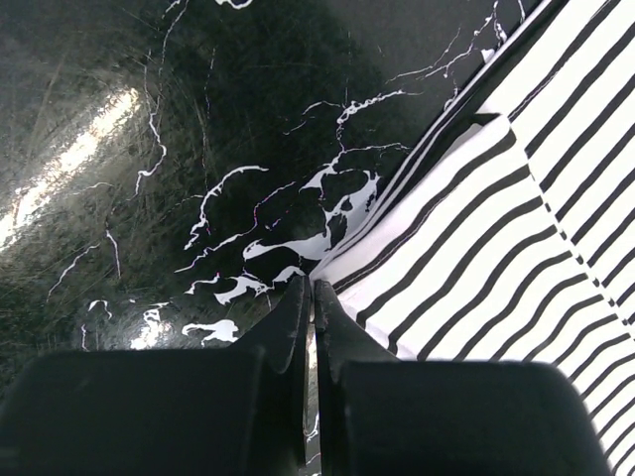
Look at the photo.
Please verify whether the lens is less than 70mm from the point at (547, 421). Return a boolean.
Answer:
True
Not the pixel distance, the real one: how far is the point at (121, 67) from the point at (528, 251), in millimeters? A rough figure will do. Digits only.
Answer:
179
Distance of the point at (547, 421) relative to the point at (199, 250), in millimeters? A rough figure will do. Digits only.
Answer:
124
